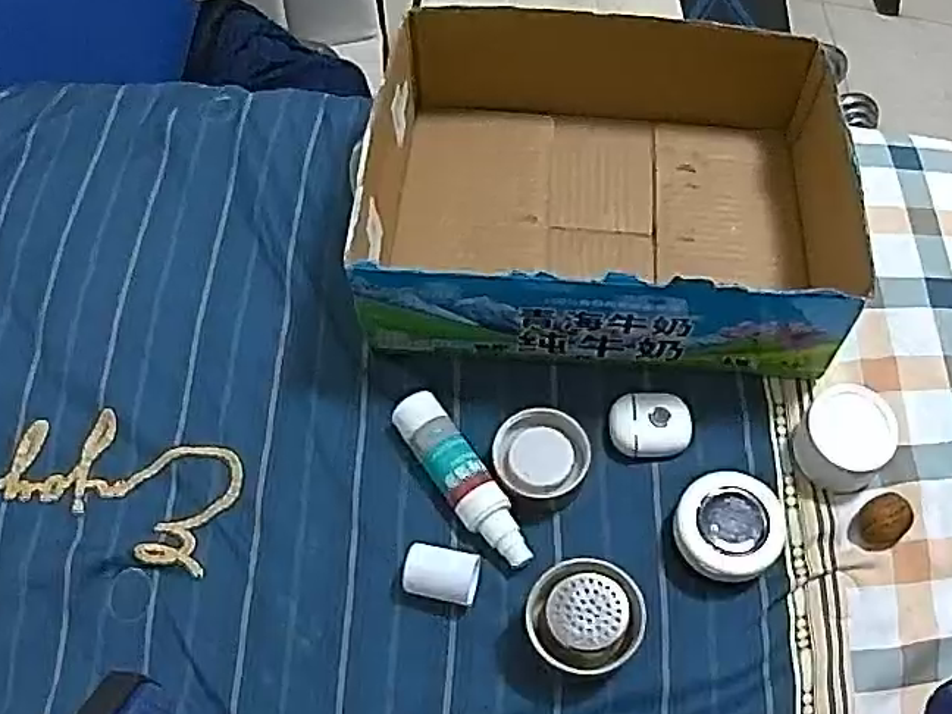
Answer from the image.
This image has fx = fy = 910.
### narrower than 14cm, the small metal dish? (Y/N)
Y

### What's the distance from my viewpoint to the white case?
60.6cm

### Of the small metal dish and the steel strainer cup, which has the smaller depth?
The steel strainer cup

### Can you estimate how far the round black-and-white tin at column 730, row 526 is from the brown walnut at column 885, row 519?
10.9cm

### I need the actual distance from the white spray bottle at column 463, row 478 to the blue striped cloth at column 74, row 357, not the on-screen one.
31.6cm

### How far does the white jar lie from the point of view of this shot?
59.2cm

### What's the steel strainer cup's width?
6.9cm

